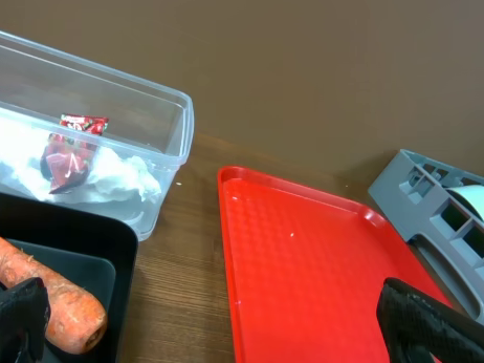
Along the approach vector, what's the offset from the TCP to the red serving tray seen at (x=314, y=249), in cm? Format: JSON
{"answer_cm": 28.1}

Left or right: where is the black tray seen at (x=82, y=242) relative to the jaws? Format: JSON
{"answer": "left"}

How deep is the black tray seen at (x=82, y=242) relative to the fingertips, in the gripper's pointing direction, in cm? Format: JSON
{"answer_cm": 17.1}

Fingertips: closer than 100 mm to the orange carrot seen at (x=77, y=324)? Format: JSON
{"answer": false}

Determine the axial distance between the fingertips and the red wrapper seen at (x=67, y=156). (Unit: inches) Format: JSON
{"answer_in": 7.7}

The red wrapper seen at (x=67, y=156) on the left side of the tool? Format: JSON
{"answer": true}

